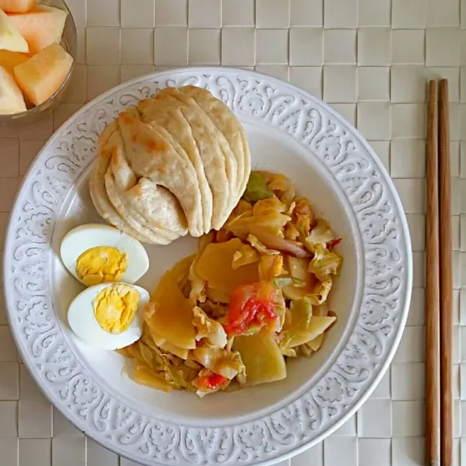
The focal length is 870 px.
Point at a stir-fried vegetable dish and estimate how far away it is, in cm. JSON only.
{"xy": [242, 298], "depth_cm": 49.3}
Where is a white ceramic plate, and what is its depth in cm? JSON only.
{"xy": [251, 409], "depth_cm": 50.0}
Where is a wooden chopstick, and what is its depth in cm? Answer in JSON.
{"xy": [432, 291], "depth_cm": 53.0}
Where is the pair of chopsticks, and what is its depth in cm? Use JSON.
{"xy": [439, 284], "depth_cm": 53.1}
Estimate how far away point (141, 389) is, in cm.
51.3
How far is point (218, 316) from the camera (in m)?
0.509
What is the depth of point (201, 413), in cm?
50.7
